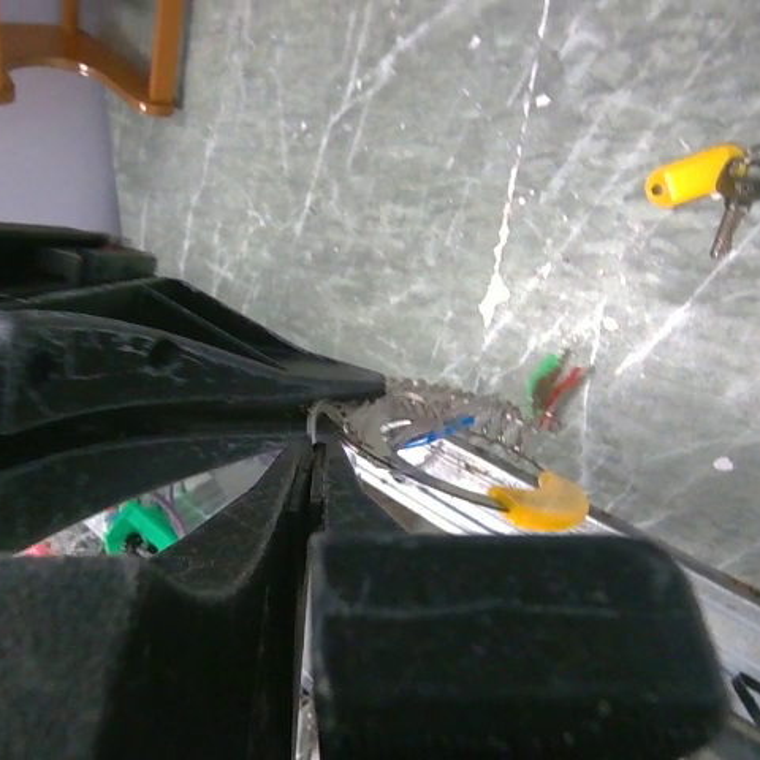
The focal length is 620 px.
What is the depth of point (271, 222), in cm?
57.5
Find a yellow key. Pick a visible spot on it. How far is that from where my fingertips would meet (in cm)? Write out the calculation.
Where the fingertips would meet: pixel (328, 446), depth ≈ 14.9 cm
Yellow key: pixel (686, 181), depth ≈ 33.1 cm
Forward = object depth - fingertip depth = 33.1 - 14.9 = 18.2 cm
Right of the fingertips ≈ 18.8 cm
Down from the fingertips ≈ -12.1 cm
Total distance = √(forward² + right² + down²) = √(18.2² + 18.8² + (-12.1)²) = 28.8 cm
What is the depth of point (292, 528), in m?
0.092
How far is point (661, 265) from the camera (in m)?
0.358
